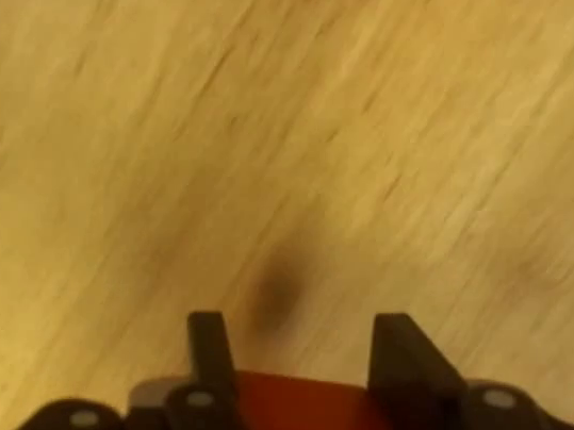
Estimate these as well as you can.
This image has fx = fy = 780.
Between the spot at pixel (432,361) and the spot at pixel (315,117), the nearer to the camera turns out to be the spot at pixel (432,361).
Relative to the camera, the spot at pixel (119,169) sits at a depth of 184 millimeters.
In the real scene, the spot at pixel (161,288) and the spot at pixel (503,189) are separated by 86 millimeters, point to point.
